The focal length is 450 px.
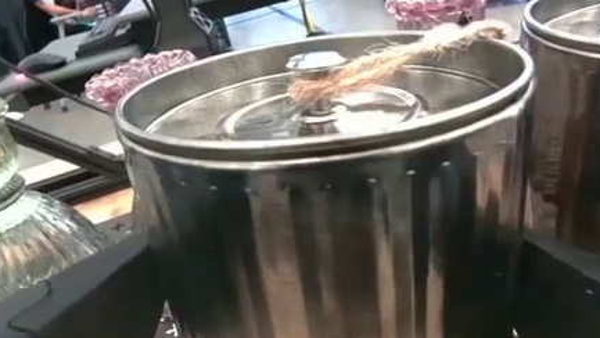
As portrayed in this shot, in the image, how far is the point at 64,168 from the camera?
650 millimetres

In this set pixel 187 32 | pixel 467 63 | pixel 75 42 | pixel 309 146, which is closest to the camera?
pixel 309 146

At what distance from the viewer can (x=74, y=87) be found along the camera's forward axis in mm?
1032

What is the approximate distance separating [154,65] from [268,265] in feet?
0.382

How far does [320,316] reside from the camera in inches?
2.83

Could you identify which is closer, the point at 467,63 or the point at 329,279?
the point at 329,279

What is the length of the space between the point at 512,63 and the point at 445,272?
1.62 inches

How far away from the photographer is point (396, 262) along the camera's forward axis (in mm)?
68

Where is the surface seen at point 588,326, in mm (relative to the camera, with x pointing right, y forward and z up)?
(48, 76, -26)

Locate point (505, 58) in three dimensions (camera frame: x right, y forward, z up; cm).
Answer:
(3.9, 8.5, 2.1)

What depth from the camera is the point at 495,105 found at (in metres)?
0.066

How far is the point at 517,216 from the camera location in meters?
0.079

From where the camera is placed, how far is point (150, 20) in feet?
3.314

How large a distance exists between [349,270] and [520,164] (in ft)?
0.110

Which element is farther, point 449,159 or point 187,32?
point 187,32

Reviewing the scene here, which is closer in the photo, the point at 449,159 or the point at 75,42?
the point at 449,159

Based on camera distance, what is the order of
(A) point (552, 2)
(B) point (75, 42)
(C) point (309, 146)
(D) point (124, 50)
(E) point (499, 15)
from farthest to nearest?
(E) point (499, 15) → (B) point (75, 42) → (D) point (124, 50) → (A) point (552, 2) → (C) point (309, 146)

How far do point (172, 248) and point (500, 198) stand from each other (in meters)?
0.055

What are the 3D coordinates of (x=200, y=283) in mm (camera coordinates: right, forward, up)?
(-17, 77, -20)

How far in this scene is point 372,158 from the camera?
0.061 meters

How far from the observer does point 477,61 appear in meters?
0.091

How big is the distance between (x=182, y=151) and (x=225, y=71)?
5.7 cm
